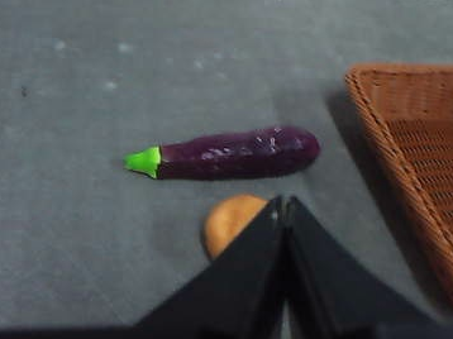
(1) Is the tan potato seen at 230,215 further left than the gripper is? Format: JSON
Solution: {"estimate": true}
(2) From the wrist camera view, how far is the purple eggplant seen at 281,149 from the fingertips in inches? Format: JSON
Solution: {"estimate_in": 14.6}
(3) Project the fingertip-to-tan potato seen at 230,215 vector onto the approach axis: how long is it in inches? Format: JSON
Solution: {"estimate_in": 9.4}
